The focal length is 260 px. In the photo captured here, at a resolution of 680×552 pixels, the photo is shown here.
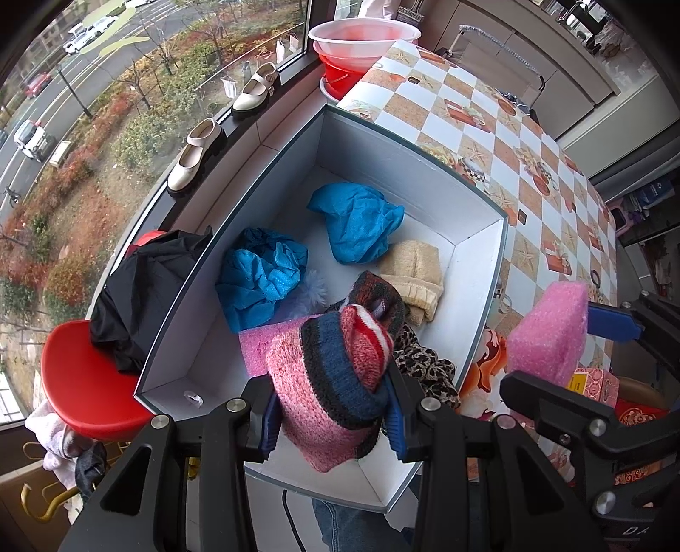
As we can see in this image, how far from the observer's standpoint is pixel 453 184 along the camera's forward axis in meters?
0.213

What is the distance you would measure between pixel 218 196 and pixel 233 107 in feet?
1.060

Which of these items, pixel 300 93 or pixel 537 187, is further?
pixel 300 93

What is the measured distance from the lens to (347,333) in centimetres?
9.2

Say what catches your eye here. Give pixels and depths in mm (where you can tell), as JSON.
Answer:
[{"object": "dark knit", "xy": [378, 297], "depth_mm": 202}, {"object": "red stool", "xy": [81, 382]}, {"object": "black garment", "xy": [140, 293], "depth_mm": 368}, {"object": "knitted sock", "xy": [336, 382], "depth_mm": 76}, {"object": "pink foam slab", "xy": [259, 340], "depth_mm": 189}, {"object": "open box", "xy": [480, 255], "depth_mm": 228}]

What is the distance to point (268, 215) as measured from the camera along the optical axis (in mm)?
237

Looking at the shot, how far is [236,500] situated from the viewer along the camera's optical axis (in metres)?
0.042

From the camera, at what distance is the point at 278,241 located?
215 millimetres

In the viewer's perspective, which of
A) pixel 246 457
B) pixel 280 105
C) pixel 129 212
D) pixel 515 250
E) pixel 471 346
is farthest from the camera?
pixel 280 105

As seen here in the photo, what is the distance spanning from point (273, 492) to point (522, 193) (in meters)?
1.074

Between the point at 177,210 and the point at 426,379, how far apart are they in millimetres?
753

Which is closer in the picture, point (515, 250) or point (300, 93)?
point (515, 250)

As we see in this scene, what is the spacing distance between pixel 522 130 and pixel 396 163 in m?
0.448

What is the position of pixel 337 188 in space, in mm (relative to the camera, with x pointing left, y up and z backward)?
(-3, 97, -237)

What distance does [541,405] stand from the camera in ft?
0.215

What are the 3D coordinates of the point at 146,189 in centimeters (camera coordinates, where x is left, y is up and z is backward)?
(70.9, 38.0, -74.9)

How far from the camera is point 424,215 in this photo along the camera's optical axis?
0.278m

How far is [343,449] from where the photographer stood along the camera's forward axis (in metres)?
0.083
